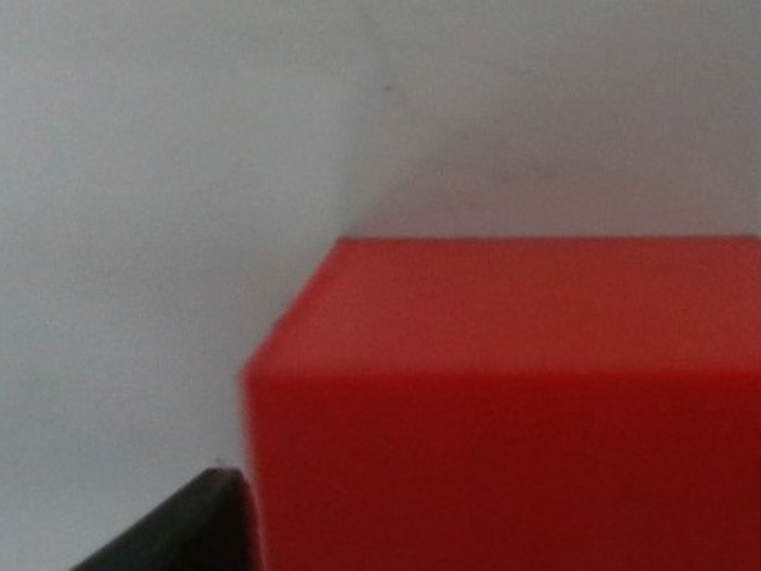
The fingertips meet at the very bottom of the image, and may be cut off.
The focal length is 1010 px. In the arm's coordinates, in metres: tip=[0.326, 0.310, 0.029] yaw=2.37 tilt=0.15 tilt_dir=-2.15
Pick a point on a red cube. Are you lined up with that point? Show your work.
Red cube: pixel (585, 424)
Going straight down, the gripper lands at: (565, 558)
Gap right in the image: about 0.000 m
Gap up in the image: about 0.027 m
Image right, in the arm's axes = (cos(yaw), sin(yaw)) = (cos(2.37), sin(2.37)) = (-0.717, 0.697)
Image up, in the arm's axes = (-sin(yaw), cos(yaw)) = (-0.697, -0.717)
Move = gap right * image right + gap up * image up = 0.000 * (-0.717, 0.697) + 0.027 * (-0.697, -0.717) = (-0.019, -0.019) m
Goal = tip + move = (0.326, 0.310) + (-0.019, -0.019) = (0.307, 0.291) m
Distance to move = sqrt((-0.019)^2 + (-0.019)^2) = 0.027 m
Lined up (within 0.02 m)? 0.027 >= 0.02, so no
